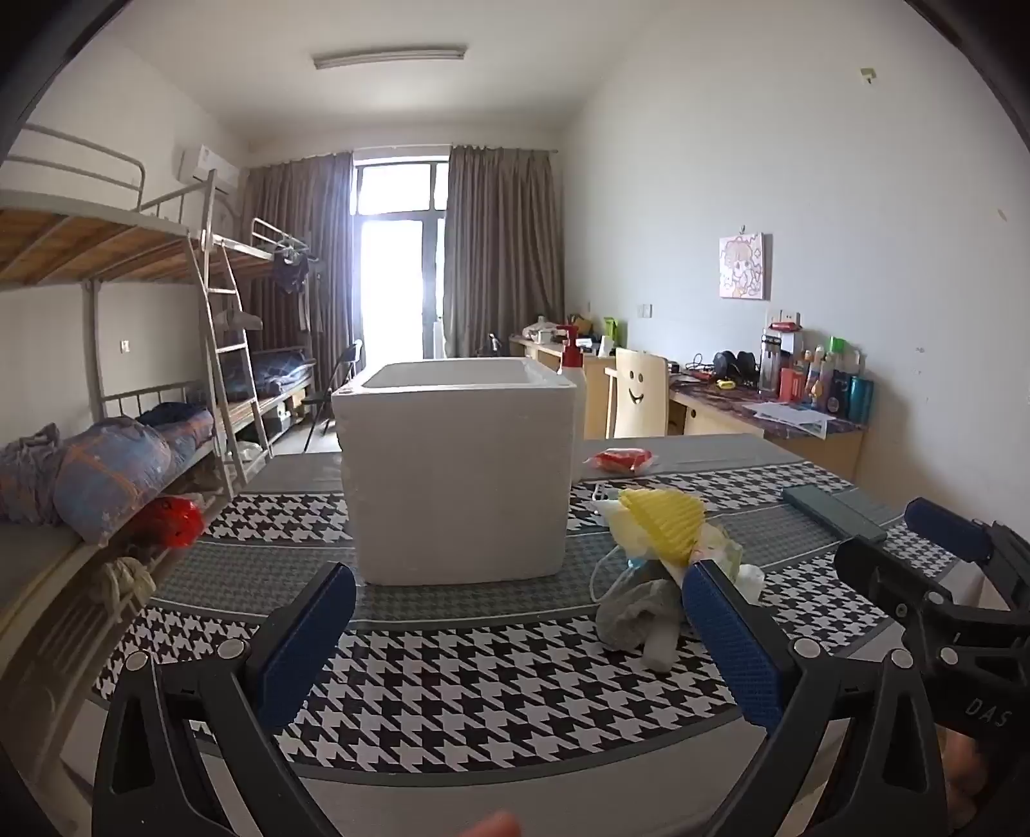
If the gripper fingers can only open to 0.3 metres, is the white foam box seen at [456, 451] too wide to fit between them? (yes/no)

No.

Getting the white foam box seen at [456, 451] to the yellow sponge means moving it which way on screen, right or left?

Right.

quick one: does the dark phone move right or left to get to the white foam box seen at [456, 451]?

Left.

To reach the dark phone, which is stationary, would the white foam box seen at [456, 451] move closer to the camera or farther from the camera?

Farther.

